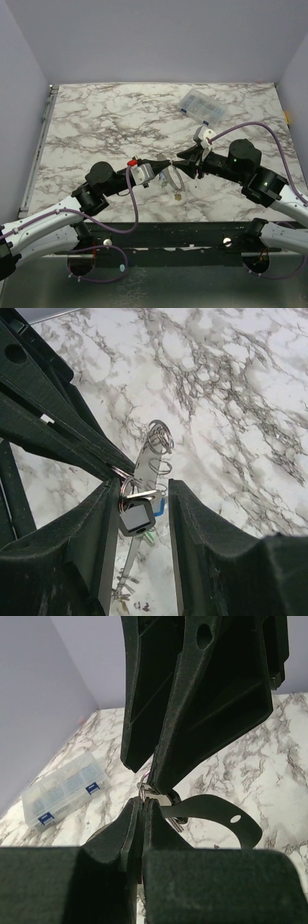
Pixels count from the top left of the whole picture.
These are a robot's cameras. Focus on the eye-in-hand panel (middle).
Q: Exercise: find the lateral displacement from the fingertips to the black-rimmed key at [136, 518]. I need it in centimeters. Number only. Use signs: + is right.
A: -0.4
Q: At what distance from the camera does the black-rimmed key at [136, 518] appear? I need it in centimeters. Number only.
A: 16.0
